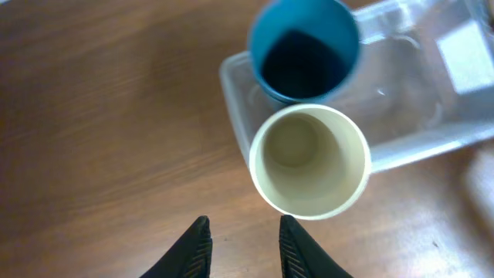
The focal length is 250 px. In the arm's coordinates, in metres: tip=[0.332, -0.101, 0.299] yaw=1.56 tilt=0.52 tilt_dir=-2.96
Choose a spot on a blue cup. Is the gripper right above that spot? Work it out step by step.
Blue cup: pixel (321, 34)
Going straight down, the gripper lands at: (261, 188)
Error right in the picture ≈ 0.056 m
Error up in the picture ≈ 0.147 m
Picture right, in the arm's axes = (cos(yaw), sin(yaw)) = (cos(1.56), sin(1.56)) = (0.011, 1.000)
Picture up, in the arm's axes = (-sin(yaw), cos(yaw)) = (-1.000, 0.011)
Move = error right × picture right + error up × picture up = 0.056 × (0.011, 1.000) + 0.147 × (-1.000, 0.011) = (-0.146, 0.058) m
Goal = tip + move = (0.332, -0.101) + (-0.146, 0.058) = (0.186, -0.043) m
Distance to move = √((-0.146)² + 0.058²) = 0.157 m
Lined up (within 0.02 m)? 0.157 ≥ 0.02, so no
